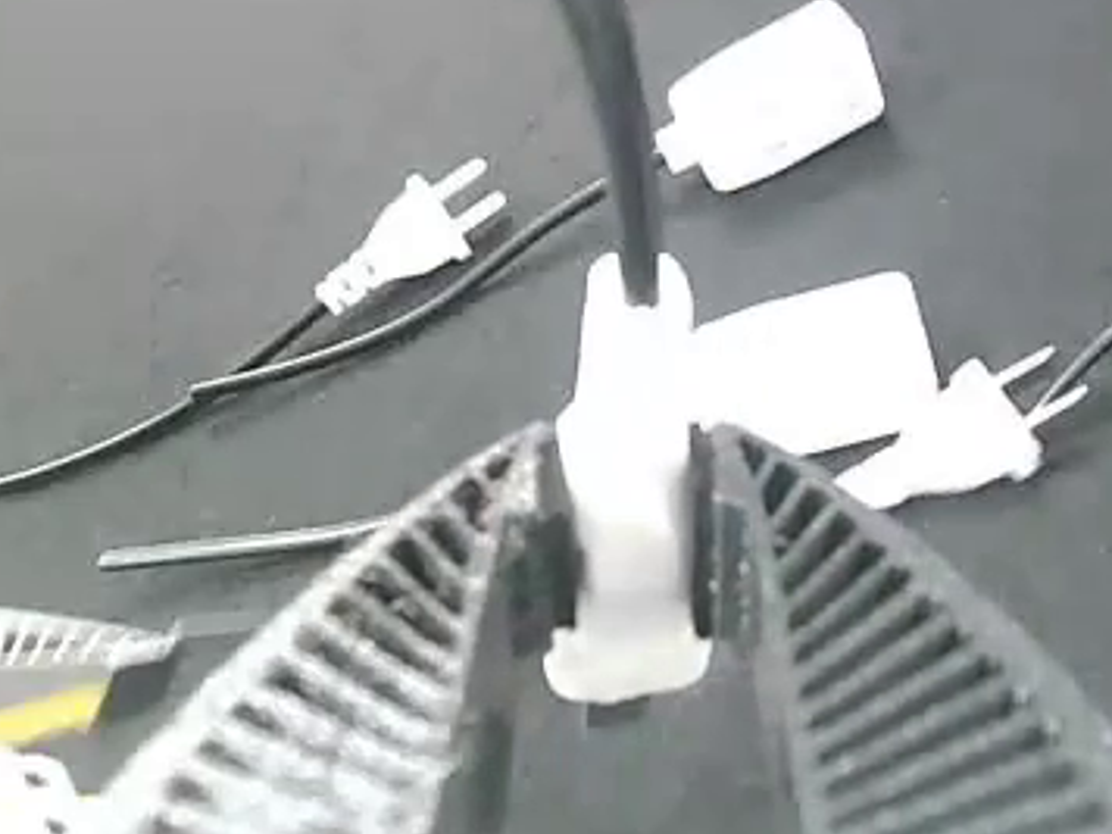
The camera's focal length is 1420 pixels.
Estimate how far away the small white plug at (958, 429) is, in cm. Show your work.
True size: about 2.0 cm
Edge pixels: (932, 401), (1001, 477)
Size in pixels = sqrt((1001 - 932)^2 + (477 - 401)^2) = 103 px
Distance = focal length * true size / size in pixels = 1420 * 2.0 / 103 = 27.6 cm
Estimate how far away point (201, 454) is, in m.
0.35
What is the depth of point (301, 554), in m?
0.31
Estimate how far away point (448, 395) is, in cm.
33.6
